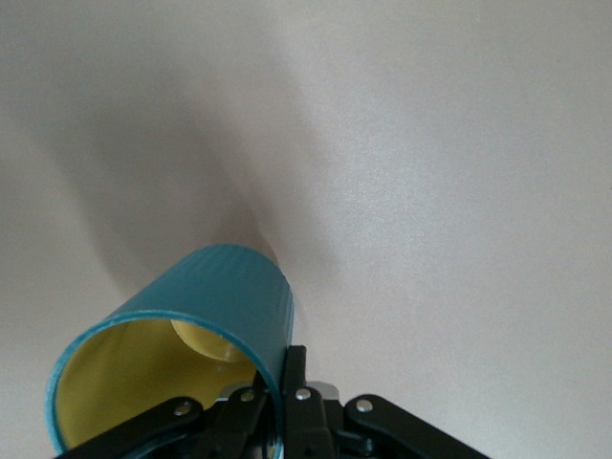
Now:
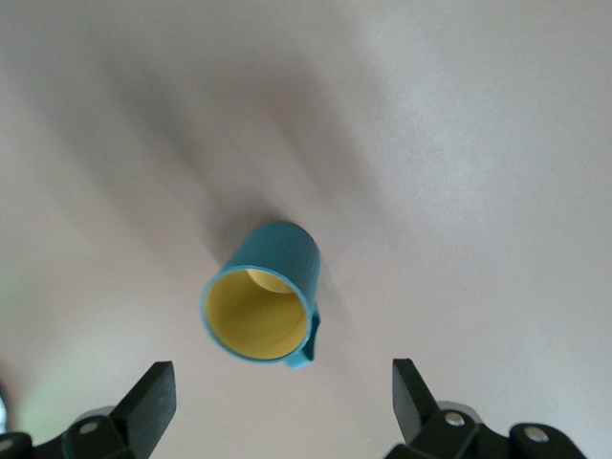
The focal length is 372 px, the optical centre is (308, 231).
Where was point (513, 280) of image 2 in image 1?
[545, 323]
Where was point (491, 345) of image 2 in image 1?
[510, 409]
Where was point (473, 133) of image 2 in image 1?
[517, 127]
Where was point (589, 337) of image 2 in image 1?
out of view
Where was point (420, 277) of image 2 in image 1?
[432, 317]
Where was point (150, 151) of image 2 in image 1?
[50, 106]
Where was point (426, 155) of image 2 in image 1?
[456, 150]
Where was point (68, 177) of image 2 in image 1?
out of view
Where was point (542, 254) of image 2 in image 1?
[581, 290]
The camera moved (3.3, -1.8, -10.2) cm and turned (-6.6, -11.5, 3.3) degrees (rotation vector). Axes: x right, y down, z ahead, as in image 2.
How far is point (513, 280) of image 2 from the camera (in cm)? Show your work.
Match in image 1: (545, 323)
Lens distortion: small
With the camera's turn undone = (545, 323) rotated by (6.6, 11.5, -3.3) degrees = (665, 272)
Disparity in x = 665 - 513 = 152 px
Pixels from centre = 665 - 308 = 357 px
Depth = (focal length * move right - pixels from centre * move ahead) / disparity = (372 * 3.3 - 357 * (-10.2)) / 152 = (1227.6 - (-3641.4)) / 152 = 4869 / 152 = 32.0 cm
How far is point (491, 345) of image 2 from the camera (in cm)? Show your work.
Match in image 1: (510, 409)
Lens distortion: small
With the camera's turn undone = (510, 409) rotated by (6.6, 11.5, -3.3) degrees = (617, 365)
Disparity in x = 617 - 491 = 126 px
Pixels from centre = 617 - 308 = 309 px
Depth = (focal length * move right - pixels from centre * move ahead) / disparity = (372 * 3.3 - 309 * (-10.2)) / 126 = (1227.6 - (-3151.8)) / 126 = 4379.4 / 126 = 34.8 cm
